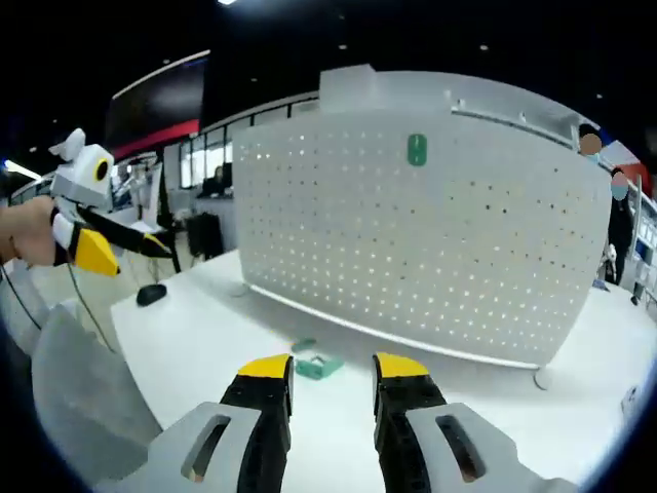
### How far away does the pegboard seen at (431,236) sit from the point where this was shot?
10.9 in

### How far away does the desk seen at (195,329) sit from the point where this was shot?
13.8 in

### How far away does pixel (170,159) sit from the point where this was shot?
149.3 in

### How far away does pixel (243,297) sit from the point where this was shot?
18.5 in

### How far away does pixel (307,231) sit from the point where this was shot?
14.7 in

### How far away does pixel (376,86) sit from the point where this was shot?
87.3 in

